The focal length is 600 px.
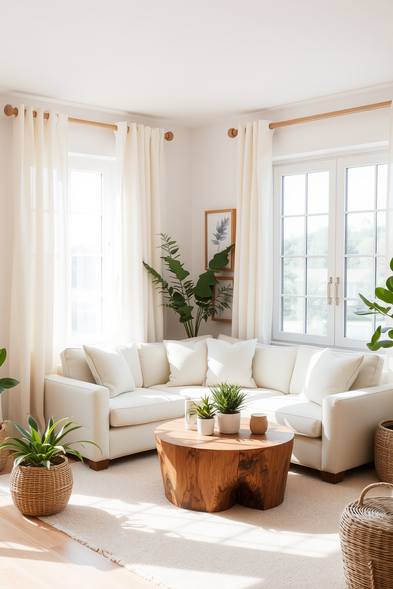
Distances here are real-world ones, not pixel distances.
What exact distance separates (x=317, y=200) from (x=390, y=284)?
152 cm

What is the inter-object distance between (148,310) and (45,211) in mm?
1333

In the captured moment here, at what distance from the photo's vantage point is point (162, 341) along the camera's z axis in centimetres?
561

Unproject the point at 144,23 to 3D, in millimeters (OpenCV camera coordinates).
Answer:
(-283, -1488, 3293)

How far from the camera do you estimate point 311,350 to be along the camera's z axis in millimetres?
4666

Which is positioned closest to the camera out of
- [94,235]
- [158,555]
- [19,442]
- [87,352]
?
[158,555]

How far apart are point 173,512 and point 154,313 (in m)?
2.39

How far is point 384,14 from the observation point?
319 centimetres

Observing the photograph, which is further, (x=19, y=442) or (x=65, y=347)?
(x=65, y=347)

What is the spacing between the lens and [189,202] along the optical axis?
605cm

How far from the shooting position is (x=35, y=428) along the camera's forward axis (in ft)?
11.1

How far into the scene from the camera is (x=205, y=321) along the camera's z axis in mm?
5971

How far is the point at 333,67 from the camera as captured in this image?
161 inches

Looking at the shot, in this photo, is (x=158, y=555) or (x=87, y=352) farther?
(x=87, y=352)

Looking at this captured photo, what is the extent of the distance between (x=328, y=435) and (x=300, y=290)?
1.73m

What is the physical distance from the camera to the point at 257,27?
3369mm

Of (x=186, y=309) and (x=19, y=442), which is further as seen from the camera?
(x=186, y=309)

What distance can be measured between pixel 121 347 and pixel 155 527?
1.97 metres

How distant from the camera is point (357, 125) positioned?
471 cm

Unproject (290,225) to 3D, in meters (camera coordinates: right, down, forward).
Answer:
(0.84, -0.62, 5.37)

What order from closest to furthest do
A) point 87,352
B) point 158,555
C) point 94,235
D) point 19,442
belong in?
point 158,555 < point 19,442 < point 87,352 < point 94,235

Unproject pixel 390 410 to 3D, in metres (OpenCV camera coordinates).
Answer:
(1.37, 0.82, 4.20)

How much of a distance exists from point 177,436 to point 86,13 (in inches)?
95.1
